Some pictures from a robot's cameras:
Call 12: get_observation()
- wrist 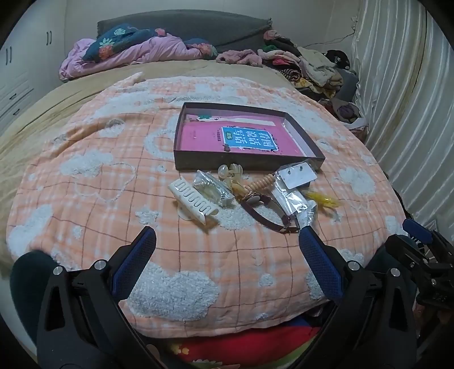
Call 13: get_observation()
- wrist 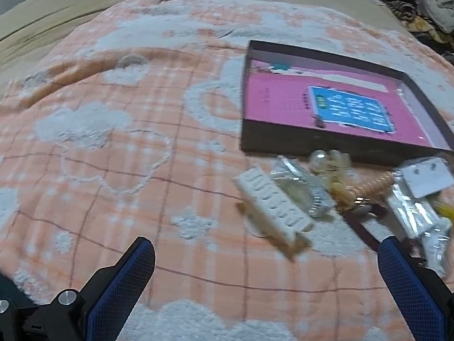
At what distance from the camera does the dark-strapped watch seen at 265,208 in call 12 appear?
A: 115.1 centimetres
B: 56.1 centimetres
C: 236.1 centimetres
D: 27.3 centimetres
D
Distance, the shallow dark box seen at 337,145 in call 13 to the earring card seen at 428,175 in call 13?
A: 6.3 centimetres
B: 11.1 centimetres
B
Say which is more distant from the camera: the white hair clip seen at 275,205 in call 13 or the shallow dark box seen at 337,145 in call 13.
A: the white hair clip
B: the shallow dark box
B
